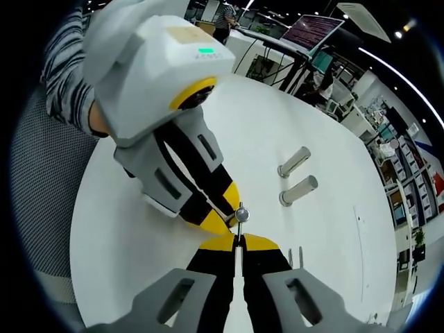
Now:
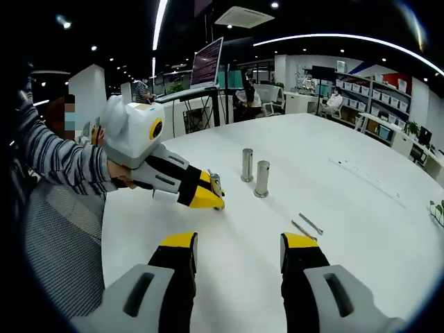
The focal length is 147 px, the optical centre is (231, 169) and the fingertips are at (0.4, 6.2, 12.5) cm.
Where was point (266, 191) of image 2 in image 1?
[291, 202]
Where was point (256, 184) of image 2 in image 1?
[289, 190]
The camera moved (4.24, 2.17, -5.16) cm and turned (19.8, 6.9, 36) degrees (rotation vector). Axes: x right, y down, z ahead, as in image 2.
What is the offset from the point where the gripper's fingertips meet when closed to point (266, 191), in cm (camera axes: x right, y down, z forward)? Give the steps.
Same point in image 1: (291, 202)
Lens distortion: too large to triangulate
Depth by eye: about 25.4 cm
Right of the camera: about 6.2 cm
Down from the camera: about 3.8 cm
Offset = (right, down, depth) - fingertips = (6.2, 3.8, 25.4) - (0.4, 6.2, 12.5) = (5.8, -2.4, 12.9) cm
Between the fingers? no
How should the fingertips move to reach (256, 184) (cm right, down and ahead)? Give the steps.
Same point in image 1: (289, 190)
Lens distortion: too large to triangulate
Depth by eye: about 25.2 cm
Right of the camera = (x - centre x) * depth / focal length = (256 - 231) * 25.2 / 147 = 4.3 cm
Down from the camera = (y - centre y) * depth / focal length = (184 - 169) * 25.2 / 147 = 2.6 cm
Offset = (right, down, depth) - fingertips = (4.3, 2.6, 25.2) - (0.4, 6.2, 12.5) = (3.9, -3.6, 12.7) cm
Between the fingers? no
